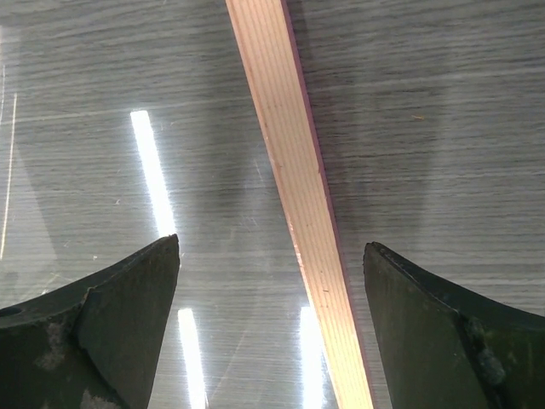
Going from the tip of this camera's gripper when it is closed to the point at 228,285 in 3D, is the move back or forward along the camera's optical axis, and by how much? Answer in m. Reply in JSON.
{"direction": "forward", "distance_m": 0.037}

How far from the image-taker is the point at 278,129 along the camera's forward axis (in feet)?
0.436

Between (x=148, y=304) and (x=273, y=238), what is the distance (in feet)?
0.227

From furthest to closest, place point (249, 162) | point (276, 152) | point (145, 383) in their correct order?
point (249, 162) → point (276, 152) → point (145, 383)

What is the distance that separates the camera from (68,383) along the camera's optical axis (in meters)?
0.073

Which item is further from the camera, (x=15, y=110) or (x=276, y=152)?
(x=15, y=110)

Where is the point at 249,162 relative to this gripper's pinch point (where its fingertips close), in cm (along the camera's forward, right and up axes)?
(0.9, -0.8, 3.5)

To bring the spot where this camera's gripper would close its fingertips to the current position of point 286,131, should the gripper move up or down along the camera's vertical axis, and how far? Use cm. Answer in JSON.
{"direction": "up", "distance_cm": 4.4}

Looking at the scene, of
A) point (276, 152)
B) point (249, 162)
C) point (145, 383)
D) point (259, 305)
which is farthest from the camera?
point (259, 305)

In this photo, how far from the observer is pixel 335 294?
0.154m

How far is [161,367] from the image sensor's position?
219 mm

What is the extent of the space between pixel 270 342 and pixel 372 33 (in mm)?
155

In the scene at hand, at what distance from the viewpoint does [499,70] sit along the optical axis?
130mm

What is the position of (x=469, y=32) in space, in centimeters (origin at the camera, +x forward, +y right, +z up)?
(12.7, 6.9, 6.0)

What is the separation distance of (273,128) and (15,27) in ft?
0.379

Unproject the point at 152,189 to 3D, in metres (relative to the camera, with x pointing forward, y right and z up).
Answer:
(0.171, -0.055, 0.007)

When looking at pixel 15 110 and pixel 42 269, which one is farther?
pixel 42 269

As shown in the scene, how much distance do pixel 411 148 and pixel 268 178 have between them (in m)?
0.060

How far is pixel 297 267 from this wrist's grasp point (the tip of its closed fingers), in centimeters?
3.2

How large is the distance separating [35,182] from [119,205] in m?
0.044

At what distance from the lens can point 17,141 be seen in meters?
0.171

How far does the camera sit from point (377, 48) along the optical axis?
0.437 feet

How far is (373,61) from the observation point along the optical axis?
0.444 ft

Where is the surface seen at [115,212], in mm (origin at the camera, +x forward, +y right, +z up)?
(179, -76, -4)

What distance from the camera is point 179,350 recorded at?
21.0cm

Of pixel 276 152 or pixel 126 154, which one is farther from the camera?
pixel 126 154
